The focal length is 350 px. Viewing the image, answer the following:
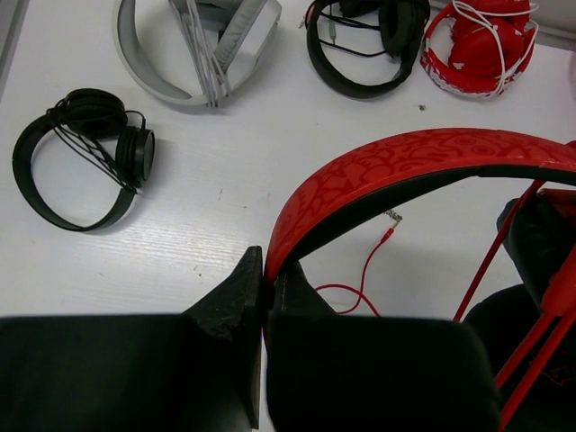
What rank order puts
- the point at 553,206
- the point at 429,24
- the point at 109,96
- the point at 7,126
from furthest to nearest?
the point at 429,24
the point at 7,126
the point at 109,96
the point at 553,206

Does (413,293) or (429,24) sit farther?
(429,24)

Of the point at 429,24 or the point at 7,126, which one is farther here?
the point at 429,24

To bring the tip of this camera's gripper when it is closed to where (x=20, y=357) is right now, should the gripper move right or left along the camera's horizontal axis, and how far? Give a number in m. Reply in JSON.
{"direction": "left", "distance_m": 0.019}

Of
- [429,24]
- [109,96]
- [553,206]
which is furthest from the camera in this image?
[429,24]

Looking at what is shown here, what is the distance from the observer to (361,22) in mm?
523

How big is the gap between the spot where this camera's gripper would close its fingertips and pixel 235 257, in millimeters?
324

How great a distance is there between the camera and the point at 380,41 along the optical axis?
52.5cm

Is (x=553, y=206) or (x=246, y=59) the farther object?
(x=246, y=59)

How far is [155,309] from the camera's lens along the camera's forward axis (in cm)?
44.8

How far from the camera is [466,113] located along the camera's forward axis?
526 mm

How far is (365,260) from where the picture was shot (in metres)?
0.483

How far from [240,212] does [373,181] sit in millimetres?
390

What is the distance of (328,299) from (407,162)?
397 mm

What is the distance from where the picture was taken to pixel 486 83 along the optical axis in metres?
0.492

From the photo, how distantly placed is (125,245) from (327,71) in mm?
353

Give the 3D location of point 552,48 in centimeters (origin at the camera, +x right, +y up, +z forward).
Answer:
(41.9, 27.1, 55.5)

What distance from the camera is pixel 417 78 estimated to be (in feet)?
1.723

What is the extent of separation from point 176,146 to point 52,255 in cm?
20.9

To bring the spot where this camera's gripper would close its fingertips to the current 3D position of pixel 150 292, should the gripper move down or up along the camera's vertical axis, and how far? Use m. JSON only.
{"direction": "down", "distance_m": 0.077}

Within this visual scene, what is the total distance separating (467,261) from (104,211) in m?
0.497

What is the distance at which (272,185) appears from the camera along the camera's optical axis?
19.01 inches

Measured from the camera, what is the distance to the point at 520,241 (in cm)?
12.7

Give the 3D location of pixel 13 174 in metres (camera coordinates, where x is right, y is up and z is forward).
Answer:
(-0.353, 0.058, 0.450)

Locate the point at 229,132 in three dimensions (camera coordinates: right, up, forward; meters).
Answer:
(-0.081, 0.119, 0.486)

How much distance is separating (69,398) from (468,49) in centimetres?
57.4

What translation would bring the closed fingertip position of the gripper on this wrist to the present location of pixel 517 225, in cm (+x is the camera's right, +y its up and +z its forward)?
(9.0, 1.4, -2.1)
